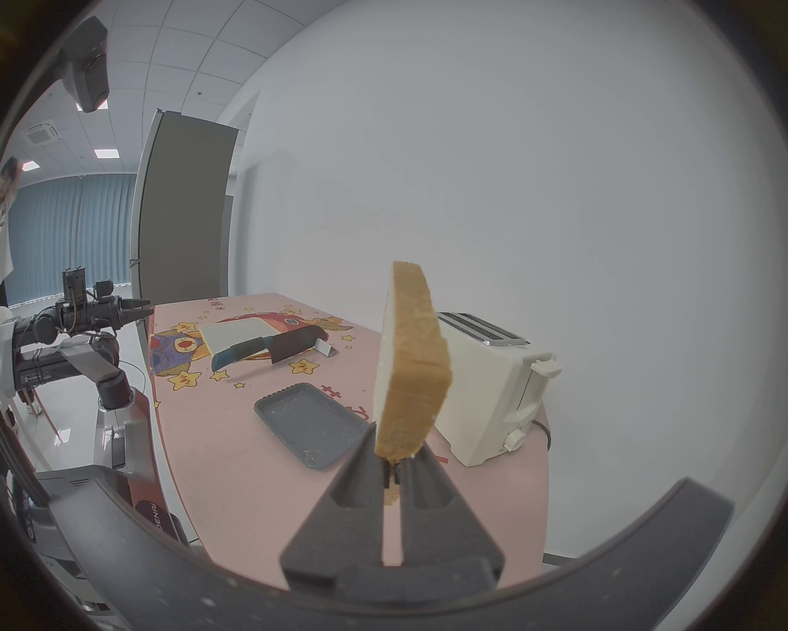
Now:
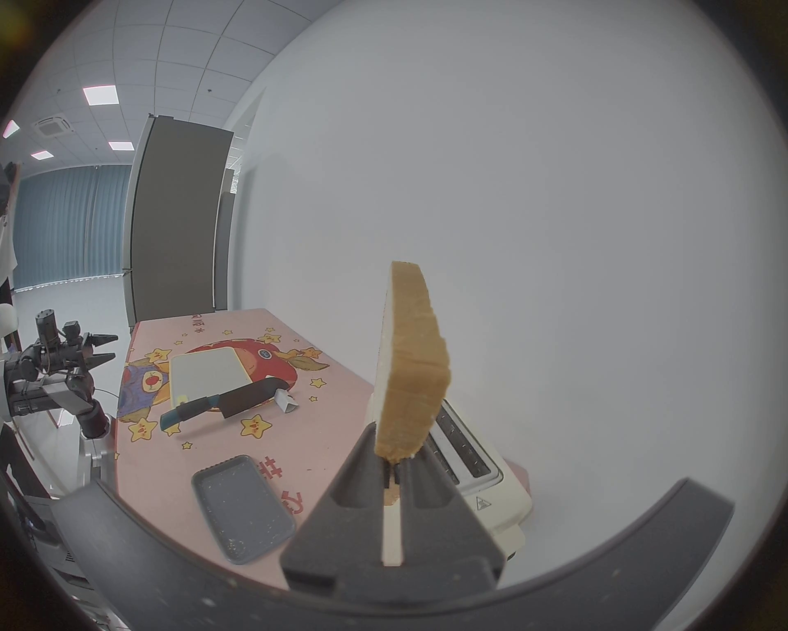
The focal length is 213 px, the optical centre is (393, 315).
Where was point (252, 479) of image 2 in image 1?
[315, 401]
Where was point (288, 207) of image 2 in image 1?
[301, 195]
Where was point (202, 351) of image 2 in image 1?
[230, 321]
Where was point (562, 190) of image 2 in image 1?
[536, 170]
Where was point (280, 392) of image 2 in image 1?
[320, 341]
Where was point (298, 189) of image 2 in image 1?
[312, 179]
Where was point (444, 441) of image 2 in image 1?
[481, 326]
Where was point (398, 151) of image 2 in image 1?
[410, 145]
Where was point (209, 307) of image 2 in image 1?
[216, 297]
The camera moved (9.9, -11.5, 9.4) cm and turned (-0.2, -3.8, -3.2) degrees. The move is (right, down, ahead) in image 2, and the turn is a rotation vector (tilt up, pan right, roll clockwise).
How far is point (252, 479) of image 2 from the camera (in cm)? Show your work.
Same point in image 1: (315, 401)
Lens distortion: too large to triangulate
Depth by eye ≈ 22.9 cm
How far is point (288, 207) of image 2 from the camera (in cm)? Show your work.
Same point in image 1: (301, 195)
Lens distortion: too large to triangulate
Depth by eye ≈ 72.7 cm
